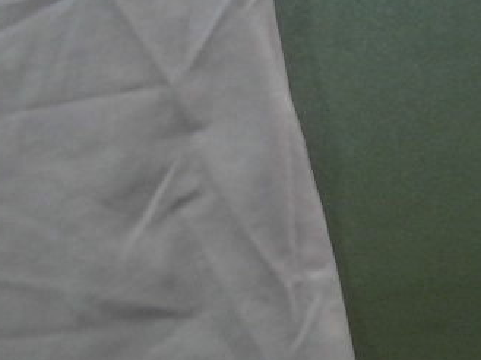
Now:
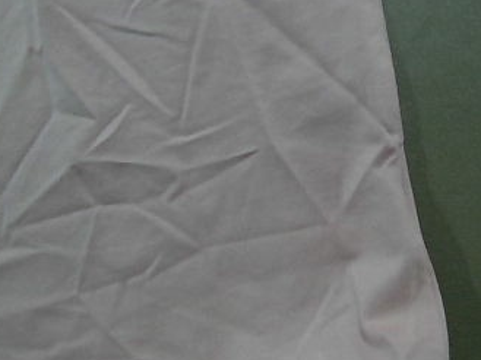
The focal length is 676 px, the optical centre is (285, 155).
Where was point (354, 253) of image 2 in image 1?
[202, 122]
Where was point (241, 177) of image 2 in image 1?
[58, 21]
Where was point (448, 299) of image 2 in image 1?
[323, 185]
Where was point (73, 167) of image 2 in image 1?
out of view
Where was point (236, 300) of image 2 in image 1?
[42, 184]
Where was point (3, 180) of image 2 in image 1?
out of view
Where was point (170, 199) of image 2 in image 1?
out of view
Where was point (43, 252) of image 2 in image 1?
out of view
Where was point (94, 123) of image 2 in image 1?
out of view
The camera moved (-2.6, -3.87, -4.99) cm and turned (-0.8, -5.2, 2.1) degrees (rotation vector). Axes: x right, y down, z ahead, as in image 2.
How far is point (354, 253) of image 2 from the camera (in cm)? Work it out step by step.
Same point in image 1: (202, 122)
Lens distortion: small
Without the rotation = (202, 122) rotated by (0.8, 5.2, -2.1) degrees = (262, 115)
Parallax in y = 115 − 253 = -138 px
Pixels from centre = 115 − 155 = -40 px
Depth = (focal length × move down − pixels from centre × move ahead) / parallax = (676 × (-3.87) − (-40) × (-4.99)) / (-138) = (-2616.12 − 199.6) / (-138) = -2815.72 / (-138) = 20.4 cm
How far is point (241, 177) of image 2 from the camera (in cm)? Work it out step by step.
Same point in image 1: (58, 21)
Lens distortion: small
Without the rotation = (58, 21) rotated by (0.8, 5.2, -2.1) degrees = (119, 22)
Parallax in y = 22 − 177 = -155 px
Pixels from centre = 22 − 155 = -133 px
Depth = (focal length × move down − pixels from centre × move ahead) / parallax = (676 × (-3.87) − (-133) × (-4.99)) / (-155) = (-2616.12 − 663.67) / (-155) = -3279.79 / (-155) = 21.2 cm
